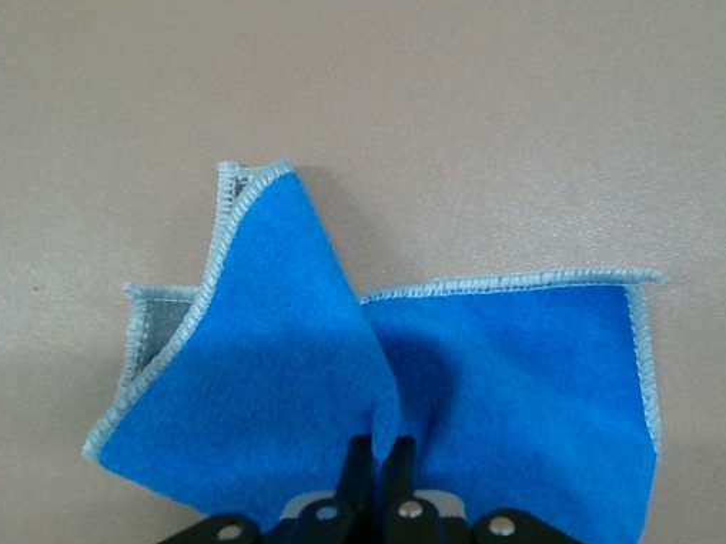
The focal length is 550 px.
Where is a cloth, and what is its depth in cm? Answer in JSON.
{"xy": [517, 376], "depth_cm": 18.0}
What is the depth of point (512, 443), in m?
0.168
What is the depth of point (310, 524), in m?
0.112
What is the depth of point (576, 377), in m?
0.182
